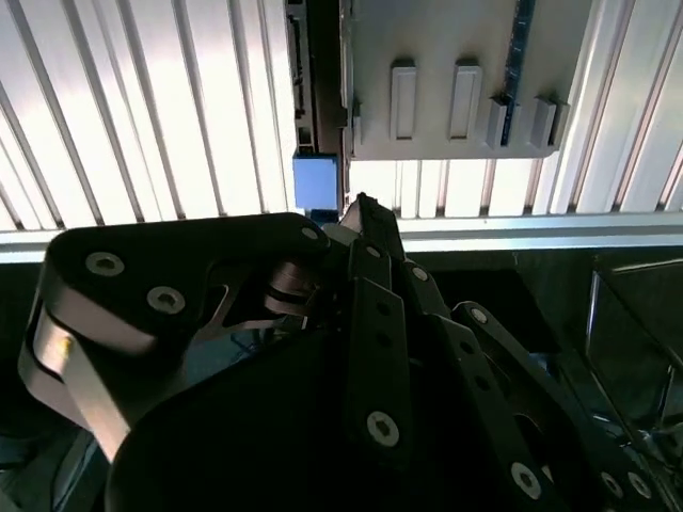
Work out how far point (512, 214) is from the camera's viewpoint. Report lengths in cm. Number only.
38.3

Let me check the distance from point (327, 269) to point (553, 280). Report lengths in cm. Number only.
148.7

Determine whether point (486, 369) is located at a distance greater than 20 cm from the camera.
No

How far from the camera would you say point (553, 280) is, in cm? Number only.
141.1

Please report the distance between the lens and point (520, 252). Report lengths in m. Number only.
1.355

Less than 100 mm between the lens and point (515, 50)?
No

